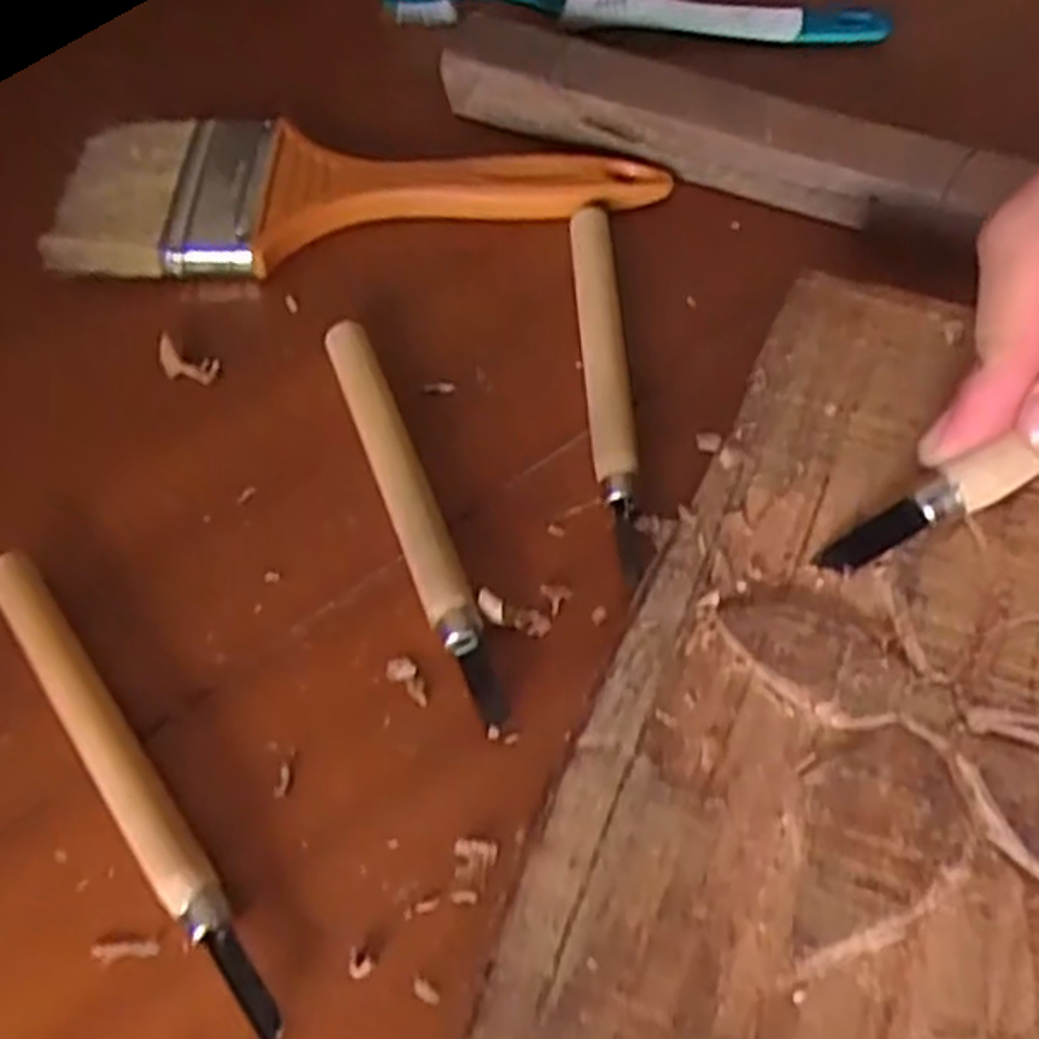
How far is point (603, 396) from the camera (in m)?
0.27
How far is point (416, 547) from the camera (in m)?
0.25
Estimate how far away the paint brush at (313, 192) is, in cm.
32.3
